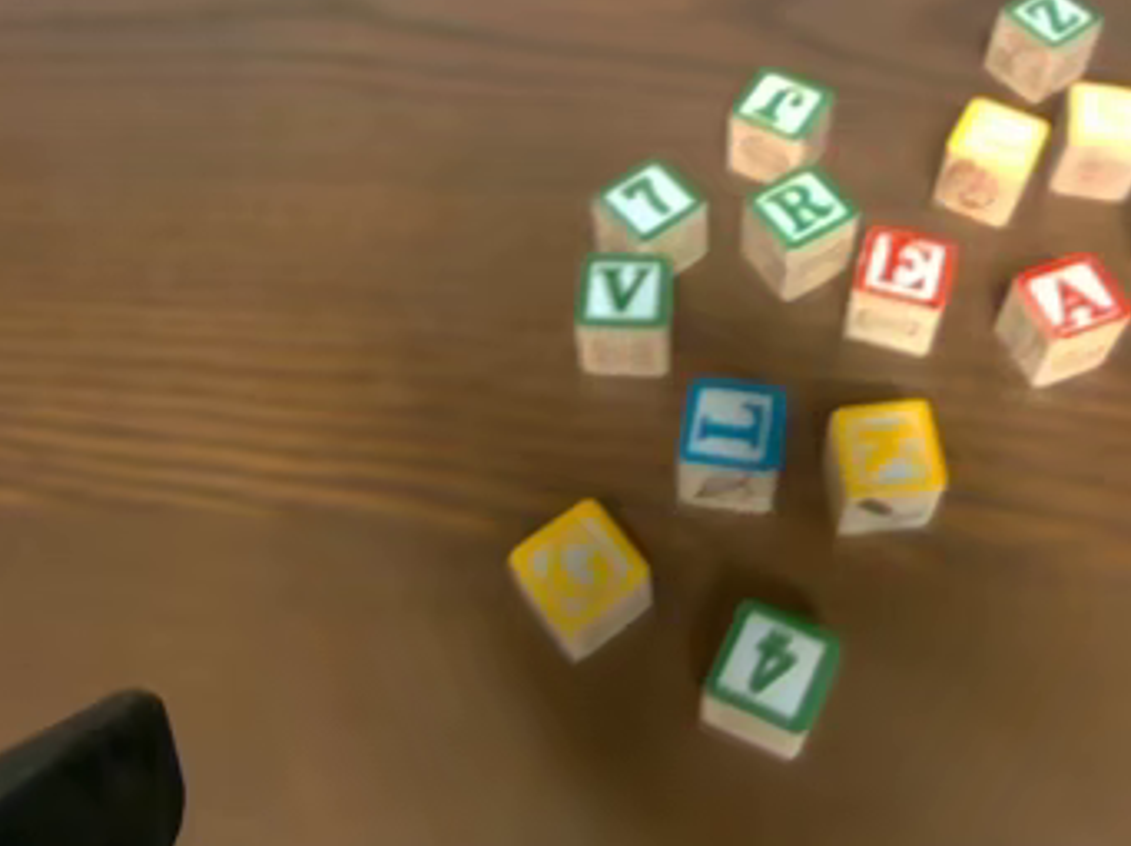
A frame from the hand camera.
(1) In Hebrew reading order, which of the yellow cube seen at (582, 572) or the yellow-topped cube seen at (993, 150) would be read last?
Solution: The yellow cube.
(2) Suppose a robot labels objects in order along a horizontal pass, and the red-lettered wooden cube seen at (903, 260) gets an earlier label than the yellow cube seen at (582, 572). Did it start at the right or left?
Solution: Right.
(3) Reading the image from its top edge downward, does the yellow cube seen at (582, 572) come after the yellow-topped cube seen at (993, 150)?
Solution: Yes.
